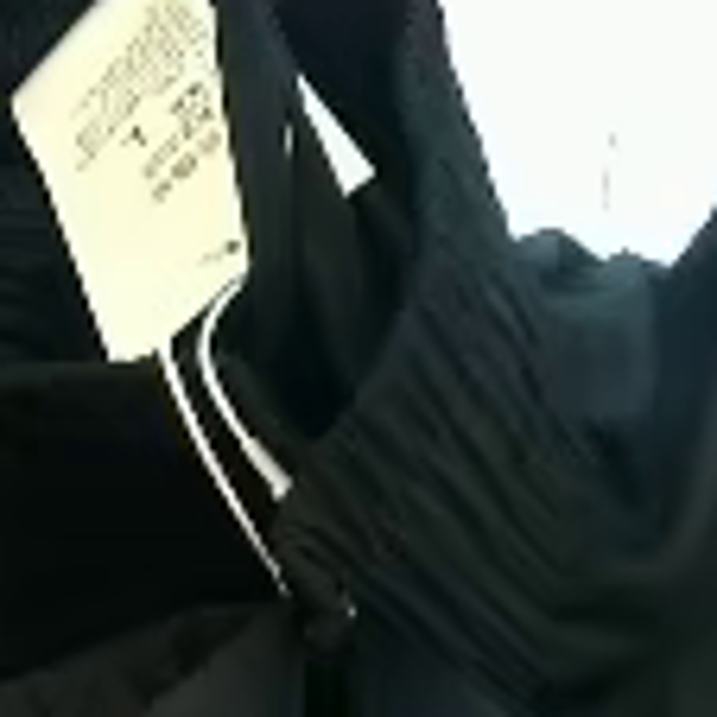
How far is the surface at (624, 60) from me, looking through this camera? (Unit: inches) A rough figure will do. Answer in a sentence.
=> Seen from the camera, the surface at (624, 60) lies at a depth of 12 in.
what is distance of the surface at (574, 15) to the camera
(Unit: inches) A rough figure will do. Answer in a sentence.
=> The z-distance from the camera to the surface at (574, 15) is 12 in.
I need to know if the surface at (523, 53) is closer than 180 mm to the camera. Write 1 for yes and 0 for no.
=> 0
